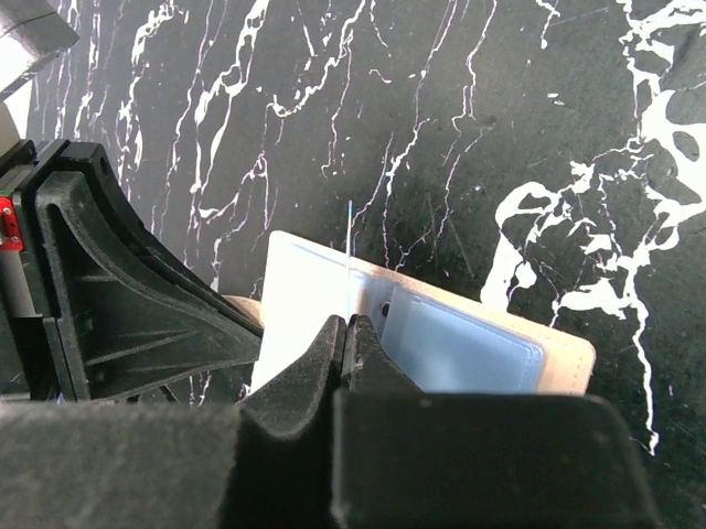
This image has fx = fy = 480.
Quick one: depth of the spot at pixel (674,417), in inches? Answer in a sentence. The spot at pixel (674,417) lies at roughly 5.1 in from the camera.
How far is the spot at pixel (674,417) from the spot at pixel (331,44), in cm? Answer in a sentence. Going straight from the spot at pixel (674,417) to the spot at pixel (331,44) covers 19.8 cm.
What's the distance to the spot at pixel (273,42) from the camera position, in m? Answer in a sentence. In camera coordinates, the spot at pixel (273,42) has a depth of 0.250 m.
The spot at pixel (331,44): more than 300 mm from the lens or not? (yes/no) no
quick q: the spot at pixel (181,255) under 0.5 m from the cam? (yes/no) yes
